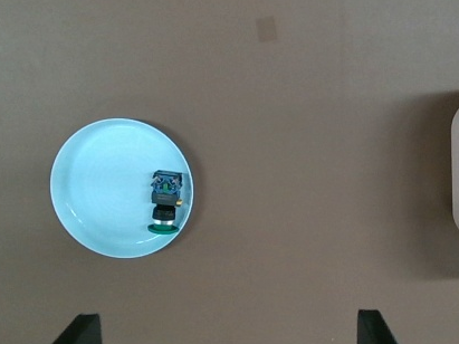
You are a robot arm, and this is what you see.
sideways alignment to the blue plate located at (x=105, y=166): Left 19.2 cm.
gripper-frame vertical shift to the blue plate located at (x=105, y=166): Up 1.2 cm.
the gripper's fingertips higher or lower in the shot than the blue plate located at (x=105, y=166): Lower.
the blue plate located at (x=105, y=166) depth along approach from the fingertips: 40.5 cm.
